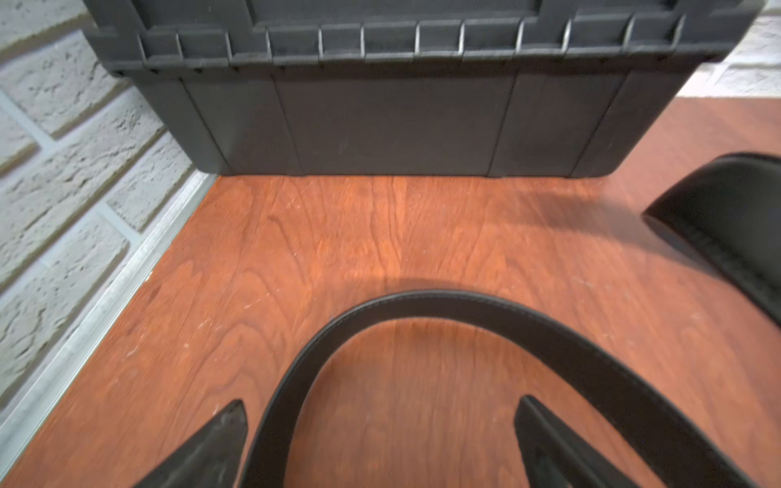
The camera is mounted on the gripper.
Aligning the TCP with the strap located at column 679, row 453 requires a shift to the right.
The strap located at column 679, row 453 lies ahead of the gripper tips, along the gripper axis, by 0.6 centimeters.
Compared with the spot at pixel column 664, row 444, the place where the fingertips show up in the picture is higher.
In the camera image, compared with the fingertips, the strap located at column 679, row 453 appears lower.
